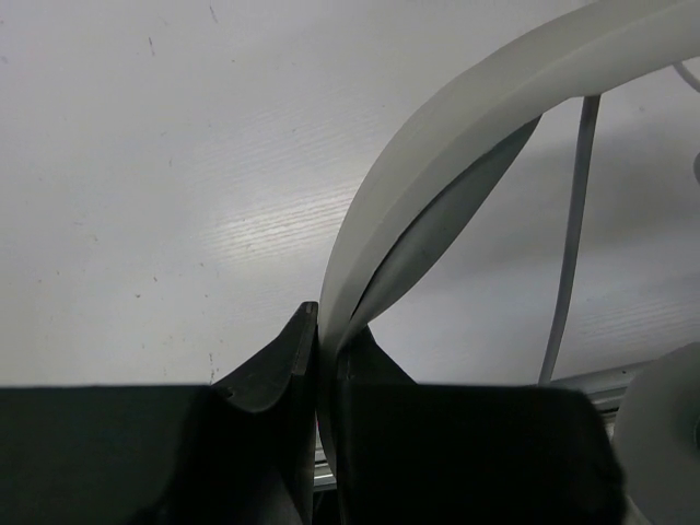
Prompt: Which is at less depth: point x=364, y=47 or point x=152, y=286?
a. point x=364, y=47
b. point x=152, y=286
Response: a

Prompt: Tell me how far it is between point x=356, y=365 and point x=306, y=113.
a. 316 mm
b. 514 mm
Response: a

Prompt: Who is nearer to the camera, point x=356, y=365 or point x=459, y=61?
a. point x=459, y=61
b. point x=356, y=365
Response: b

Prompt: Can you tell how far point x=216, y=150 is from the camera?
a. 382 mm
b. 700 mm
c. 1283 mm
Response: a

